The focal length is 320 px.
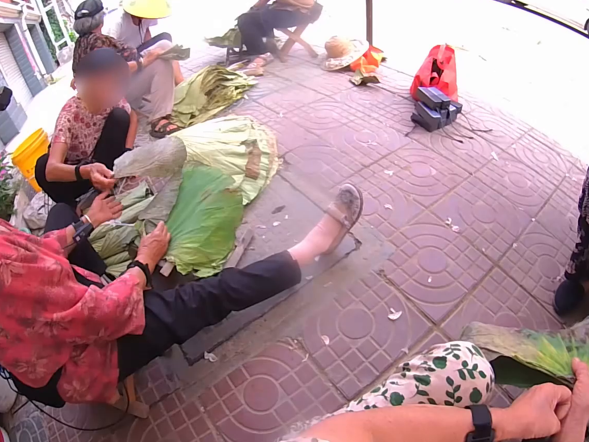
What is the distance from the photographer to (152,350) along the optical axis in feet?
2.195

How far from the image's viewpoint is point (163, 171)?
93.1cm

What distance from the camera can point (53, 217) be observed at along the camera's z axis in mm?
809

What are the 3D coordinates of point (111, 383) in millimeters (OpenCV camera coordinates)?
(-428, 350, 573)

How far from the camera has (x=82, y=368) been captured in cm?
50.8

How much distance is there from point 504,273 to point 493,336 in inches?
19.97

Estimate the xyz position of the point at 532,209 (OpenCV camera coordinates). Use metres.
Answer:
(0.964, -0.082, 1.046)

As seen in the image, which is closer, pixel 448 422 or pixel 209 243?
pixel 448 422

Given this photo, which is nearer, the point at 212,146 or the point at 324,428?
the point at 324,428

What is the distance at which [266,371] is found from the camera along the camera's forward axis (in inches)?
30.09

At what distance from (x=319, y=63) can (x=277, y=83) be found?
441 mm

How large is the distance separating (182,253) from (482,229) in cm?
97.5

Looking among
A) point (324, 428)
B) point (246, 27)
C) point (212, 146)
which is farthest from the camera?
point (246, 27)

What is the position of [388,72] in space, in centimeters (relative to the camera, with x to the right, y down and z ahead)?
(64.0, -108.8, 205.0)

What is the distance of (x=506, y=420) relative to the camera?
253 millimetres

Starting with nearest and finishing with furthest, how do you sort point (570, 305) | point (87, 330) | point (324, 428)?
point (324, 428), point (87, 330), point (570, 305)

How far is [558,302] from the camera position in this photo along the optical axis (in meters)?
0.749

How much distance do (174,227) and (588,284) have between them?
132.4 centimetres

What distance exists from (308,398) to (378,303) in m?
0.329

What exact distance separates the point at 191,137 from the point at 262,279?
712mm

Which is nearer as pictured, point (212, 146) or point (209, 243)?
point (209, 243)

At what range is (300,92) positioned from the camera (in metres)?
1.892

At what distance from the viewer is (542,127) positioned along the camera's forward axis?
1.523 metres
